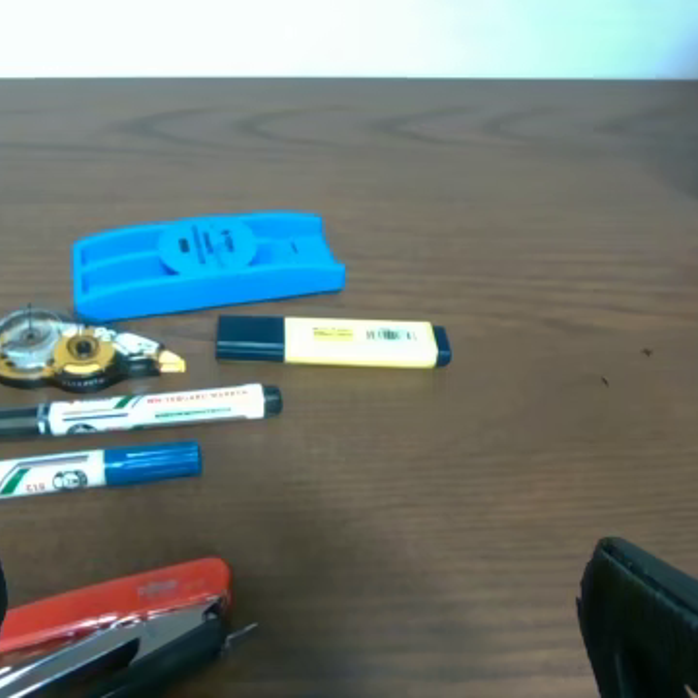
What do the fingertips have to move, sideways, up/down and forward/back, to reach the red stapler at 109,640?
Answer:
5.6 cm left, 10.0 cm down, 6.8 cm forward
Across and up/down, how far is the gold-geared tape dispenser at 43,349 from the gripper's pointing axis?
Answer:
11.6 cm left, 6.0 cm down
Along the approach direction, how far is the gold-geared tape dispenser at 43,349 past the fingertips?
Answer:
roughly 19.9 cm
